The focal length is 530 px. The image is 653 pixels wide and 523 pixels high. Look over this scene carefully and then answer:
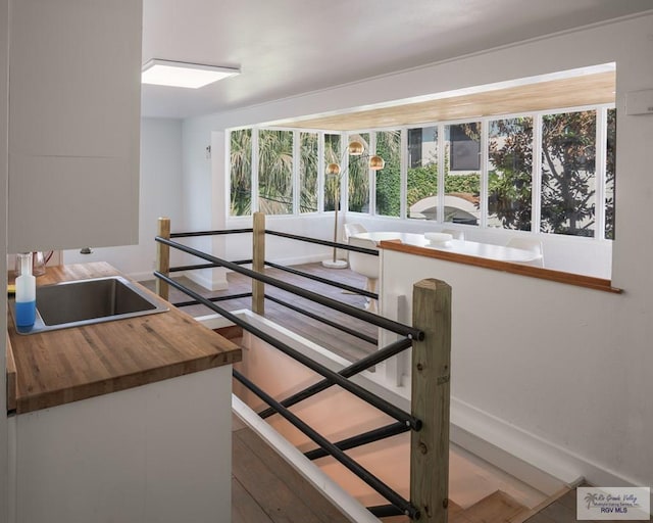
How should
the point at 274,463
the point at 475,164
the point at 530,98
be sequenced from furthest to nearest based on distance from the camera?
the point at 475,164 > the point at 530,98 > the point at 274,463

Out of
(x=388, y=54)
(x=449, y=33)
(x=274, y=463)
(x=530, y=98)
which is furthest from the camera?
(x=530, y=98)

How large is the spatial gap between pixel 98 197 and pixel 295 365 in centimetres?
280

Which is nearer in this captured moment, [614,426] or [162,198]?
[614,426]

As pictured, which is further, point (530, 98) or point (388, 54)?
point (530, 98)

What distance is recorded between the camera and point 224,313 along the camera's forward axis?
2668 mm

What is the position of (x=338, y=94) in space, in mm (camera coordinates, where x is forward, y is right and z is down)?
(4484, 100, -1424)

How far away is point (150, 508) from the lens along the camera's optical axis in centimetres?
162

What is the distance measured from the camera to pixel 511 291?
2.82 m

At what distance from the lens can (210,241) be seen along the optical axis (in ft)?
22.4

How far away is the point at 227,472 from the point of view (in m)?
1.78

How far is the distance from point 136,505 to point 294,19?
2177mm

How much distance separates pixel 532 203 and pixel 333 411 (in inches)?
148

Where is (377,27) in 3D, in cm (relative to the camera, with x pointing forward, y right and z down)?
(265, 26, -118)

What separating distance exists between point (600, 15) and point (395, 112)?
385cm

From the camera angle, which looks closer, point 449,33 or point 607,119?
point 449,33

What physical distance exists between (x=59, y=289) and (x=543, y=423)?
2.51 metres

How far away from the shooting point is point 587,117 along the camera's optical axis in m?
5.58

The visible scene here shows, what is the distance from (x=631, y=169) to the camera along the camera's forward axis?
233 cm

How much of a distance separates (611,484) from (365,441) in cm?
125

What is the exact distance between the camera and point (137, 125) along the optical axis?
166 cm

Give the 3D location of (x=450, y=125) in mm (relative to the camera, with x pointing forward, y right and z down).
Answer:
(7102, 1675, -1841)

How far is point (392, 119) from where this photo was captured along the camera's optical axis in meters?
6.91
